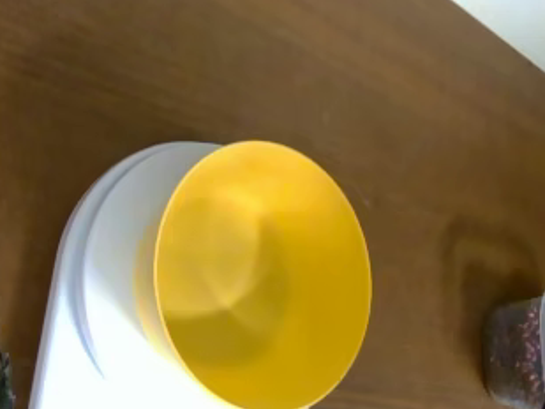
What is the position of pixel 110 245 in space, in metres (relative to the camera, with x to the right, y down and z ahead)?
(-0.072, 0.018, 0.258)

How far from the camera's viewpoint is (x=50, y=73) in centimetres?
29.6

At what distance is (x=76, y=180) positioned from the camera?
293mm

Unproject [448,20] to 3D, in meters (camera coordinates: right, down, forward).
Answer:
(0.178, -0.185, 0.567)

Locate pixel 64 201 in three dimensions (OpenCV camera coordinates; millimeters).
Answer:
(-103, -1, 287)

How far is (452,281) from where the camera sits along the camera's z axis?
480mm

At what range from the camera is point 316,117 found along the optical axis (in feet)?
1.365

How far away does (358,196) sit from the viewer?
1.400ft

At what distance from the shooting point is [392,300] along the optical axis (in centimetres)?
42.8

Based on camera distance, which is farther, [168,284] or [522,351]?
[522,351]

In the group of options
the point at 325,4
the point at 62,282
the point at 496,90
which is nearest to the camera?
the point at 62,282

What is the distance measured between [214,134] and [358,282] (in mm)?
132

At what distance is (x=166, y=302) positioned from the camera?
0.267 meters

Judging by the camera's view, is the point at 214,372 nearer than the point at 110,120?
Yes

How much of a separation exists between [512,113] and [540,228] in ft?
0.416

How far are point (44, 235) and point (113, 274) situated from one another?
1.91 inches

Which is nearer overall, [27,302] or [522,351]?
[27,302]

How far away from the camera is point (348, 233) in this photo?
0.956ft

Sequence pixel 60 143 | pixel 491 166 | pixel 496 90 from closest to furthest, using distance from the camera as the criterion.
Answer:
1. pixel 60 143
2. pixel 491 166
3. pixel 496 90

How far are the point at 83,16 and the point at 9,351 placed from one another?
0.586 ft

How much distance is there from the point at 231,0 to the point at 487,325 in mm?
341

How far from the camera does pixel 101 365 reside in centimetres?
25.3

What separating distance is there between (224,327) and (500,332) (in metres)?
0.293
